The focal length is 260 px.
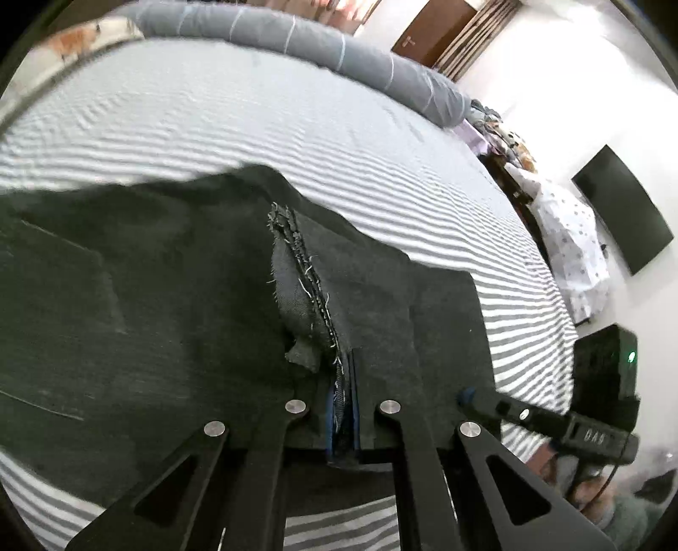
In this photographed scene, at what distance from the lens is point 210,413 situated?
0.12m

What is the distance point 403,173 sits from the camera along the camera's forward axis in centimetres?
40.7

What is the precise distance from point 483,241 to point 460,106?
85.8 centimetres

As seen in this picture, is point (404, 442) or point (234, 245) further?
point (234, 245)

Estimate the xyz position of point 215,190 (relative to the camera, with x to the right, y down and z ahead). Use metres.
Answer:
(-0.102, -0.080, 0.189)

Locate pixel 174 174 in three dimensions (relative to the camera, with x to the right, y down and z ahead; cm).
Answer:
(-15.1, -10.3, 19.0)

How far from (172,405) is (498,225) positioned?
2.348ft

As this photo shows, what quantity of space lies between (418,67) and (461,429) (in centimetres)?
122.2

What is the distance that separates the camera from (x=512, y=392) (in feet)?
0.91

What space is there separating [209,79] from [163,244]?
1.276ft

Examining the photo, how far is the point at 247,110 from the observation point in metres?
0.30

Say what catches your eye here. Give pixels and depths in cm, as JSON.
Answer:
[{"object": "frayed hem", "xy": [305, 296], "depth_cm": 11.5}, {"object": "striped bed", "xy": [296, 140], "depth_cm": 30.6}]

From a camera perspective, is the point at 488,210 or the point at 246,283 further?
the point at 488,210

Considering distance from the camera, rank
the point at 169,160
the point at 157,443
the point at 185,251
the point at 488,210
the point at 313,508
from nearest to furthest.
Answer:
the point at 157,443
the point at 313,508
the point at 185,251
the point at 169,160
the point at 488,210

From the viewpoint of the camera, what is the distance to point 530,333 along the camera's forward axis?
1.268 ft

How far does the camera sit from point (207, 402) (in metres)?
0.13

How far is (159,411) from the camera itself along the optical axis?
0.358ft

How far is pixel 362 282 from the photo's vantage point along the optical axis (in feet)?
0.69
